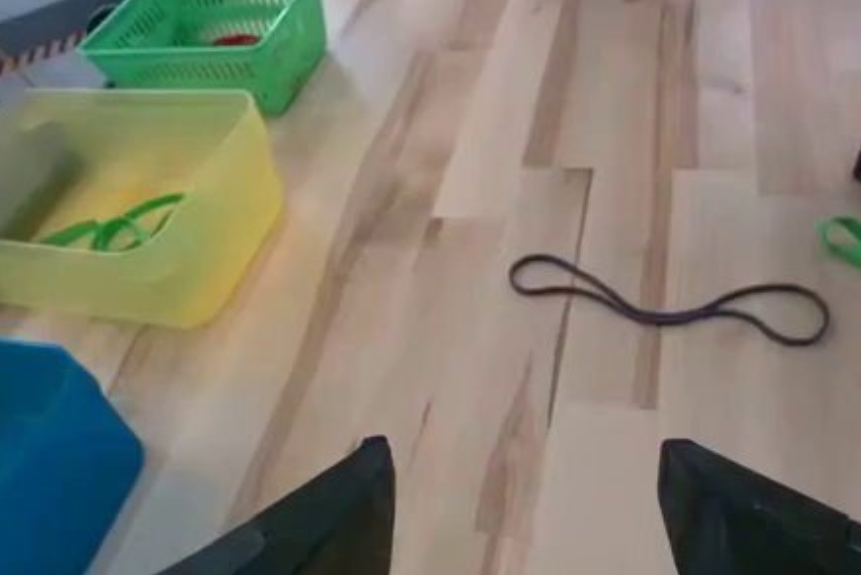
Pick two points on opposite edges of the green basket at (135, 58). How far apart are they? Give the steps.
Actual size ≈ 16.1 cm
Opposite edges: (83, 54), (322, 54)
Apparent size = 322 - 83 = 239 px
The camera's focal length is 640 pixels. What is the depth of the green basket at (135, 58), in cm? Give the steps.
Depth = focal length × actual size / apparent size = 640 × 16.1 / 239 = 43.1 cm
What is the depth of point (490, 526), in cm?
25.4
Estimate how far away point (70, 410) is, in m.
0.249
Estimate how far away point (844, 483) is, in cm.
24.1
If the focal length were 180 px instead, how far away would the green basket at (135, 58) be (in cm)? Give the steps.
Depth = focal length × actual size / apparent size = 180 × 16.1 / 239 = 12.1 cm
